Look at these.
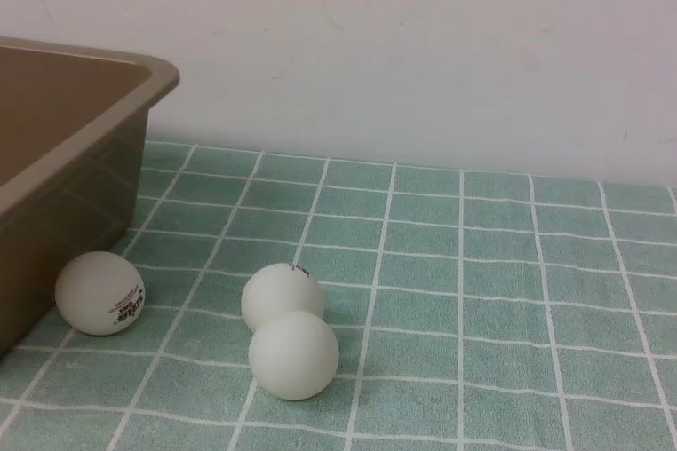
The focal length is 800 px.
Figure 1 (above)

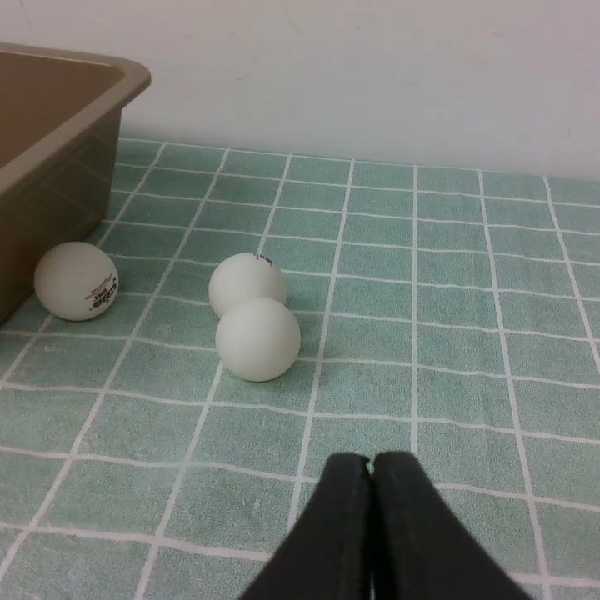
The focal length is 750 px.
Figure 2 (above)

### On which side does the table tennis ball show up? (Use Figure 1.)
left

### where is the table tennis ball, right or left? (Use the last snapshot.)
left

